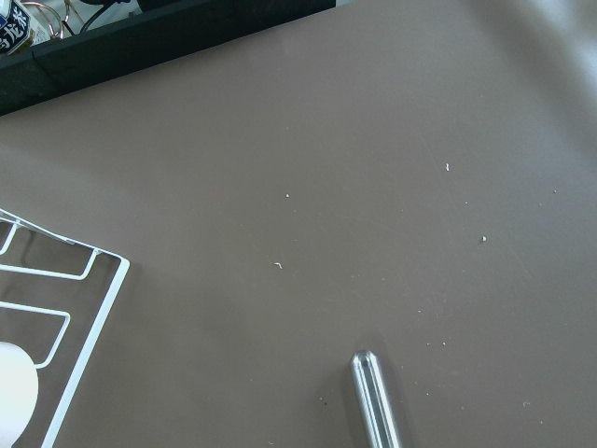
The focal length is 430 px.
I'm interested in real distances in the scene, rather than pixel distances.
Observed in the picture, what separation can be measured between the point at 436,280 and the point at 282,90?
0.228 metres

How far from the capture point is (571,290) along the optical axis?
0.359 metres

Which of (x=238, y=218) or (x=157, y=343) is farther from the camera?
(x=238, y=218)

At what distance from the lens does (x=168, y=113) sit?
41.7cm

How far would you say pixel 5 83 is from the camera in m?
0.394

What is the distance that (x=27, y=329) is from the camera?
359mm

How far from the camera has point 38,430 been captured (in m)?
0.336

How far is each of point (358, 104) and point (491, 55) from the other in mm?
142

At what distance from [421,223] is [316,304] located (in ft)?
0.379

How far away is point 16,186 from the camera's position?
1.309 ft

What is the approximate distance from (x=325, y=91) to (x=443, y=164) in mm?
132

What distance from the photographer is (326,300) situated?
1.187 feet

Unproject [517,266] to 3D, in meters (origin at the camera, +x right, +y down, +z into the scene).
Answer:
(0.184, 0.034, 0.366)

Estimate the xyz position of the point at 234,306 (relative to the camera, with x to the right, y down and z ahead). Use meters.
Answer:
(-0.054, 0.067, 0.362)

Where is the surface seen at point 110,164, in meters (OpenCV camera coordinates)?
(-0.175, -0.057, 0.403)

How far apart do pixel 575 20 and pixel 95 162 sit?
493 mm

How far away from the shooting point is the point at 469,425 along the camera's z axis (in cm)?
33.2

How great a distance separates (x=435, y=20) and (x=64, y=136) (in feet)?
1.257

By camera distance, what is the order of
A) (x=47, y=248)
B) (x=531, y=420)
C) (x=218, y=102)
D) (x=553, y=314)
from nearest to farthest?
(x=531, y=420), (x=553, y=314), (x=47, y=248), (x=218, y=102)

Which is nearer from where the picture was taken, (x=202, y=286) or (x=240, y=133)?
(x=202, y=286)

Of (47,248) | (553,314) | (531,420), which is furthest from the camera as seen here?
(47,248)

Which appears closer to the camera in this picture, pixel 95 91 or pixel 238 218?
pixel 238 218

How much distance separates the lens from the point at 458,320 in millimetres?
354
